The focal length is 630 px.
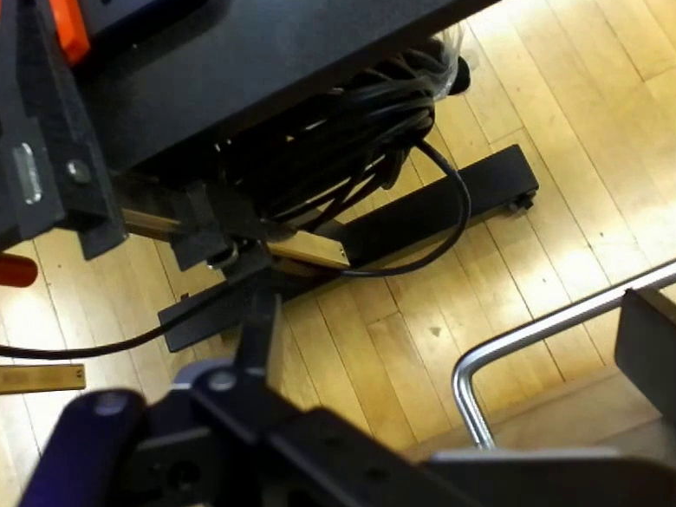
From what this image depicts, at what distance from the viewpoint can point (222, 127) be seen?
21.9 centimetres

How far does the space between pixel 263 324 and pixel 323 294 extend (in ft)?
2.902

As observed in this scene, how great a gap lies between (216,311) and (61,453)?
90.9 cm

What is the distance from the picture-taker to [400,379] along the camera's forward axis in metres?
0.970

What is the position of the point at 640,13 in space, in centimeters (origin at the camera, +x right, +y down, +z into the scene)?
(44.7, -35.6, 93.5)

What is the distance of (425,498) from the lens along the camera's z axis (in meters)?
0.078

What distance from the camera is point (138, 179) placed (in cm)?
22.5

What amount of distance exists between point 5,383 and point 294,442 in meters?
0.359

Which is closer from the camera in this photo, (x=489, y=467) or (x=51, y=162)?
(x=489, y=467)

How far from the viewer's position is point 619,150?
921 millimetres

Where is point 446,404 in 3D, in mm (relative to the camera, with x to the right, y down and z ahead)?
(162, 224, 946)

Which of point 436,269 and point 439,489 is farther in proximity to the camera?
point 436,269

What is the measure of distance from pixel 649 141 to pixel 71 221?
911 mm

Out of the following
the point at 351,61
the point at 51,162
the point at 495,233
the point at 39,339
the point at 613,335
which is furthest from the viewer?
the point at 39,339

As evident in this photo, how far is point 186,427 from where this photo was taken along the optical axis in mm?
109

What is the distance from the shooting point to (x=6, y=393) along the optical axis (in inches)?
15.16

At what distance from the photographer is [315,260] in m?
0.369
